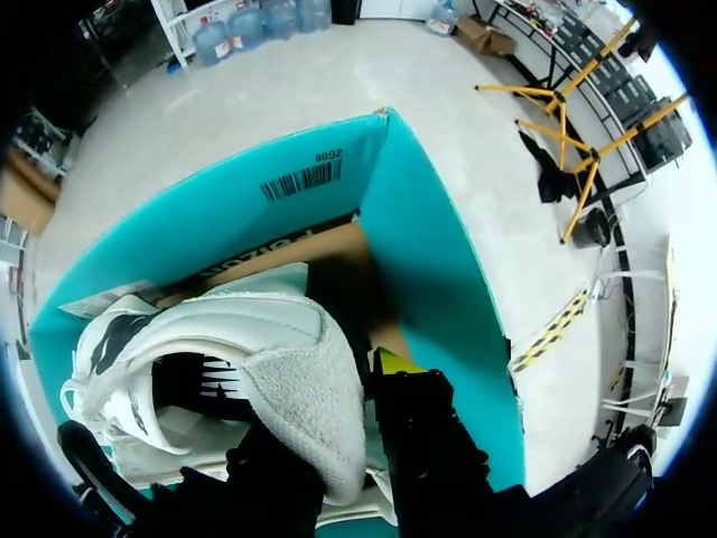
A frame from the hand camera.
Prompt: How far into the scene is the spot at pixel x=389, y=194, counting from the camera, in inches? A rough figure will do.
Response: 5 in, roughly.

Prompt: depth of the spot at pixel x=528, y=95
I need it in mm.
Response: 1096 mm, roughly.

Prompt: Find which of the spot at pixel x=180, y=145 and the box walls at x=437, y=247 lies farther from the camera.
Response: The spot at pixel x=180, y=145 is further.

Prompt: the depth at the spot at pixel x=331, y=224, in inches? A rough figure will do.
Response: 8 in.

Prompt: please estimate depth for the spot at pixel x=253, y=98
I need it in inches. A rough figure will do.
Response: I'd estimate 43 in.

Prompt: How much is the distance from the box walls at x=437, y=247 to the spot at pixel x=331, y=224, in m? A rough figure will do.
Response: 0.13 m

